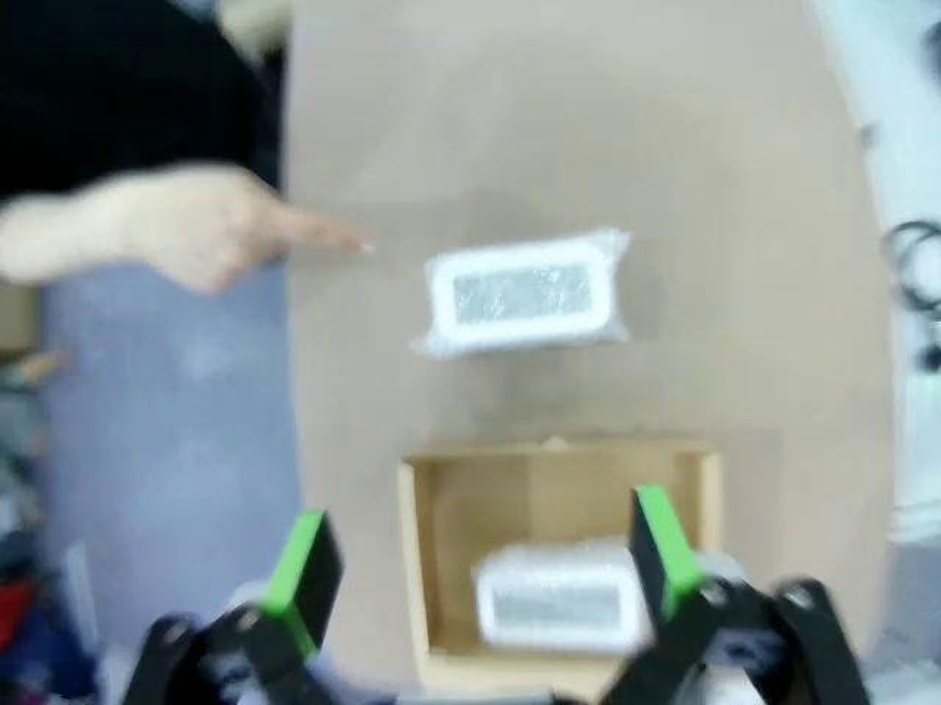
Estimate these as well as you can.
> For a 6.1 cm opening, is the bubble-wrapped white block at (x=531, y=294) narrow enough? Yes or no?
No.
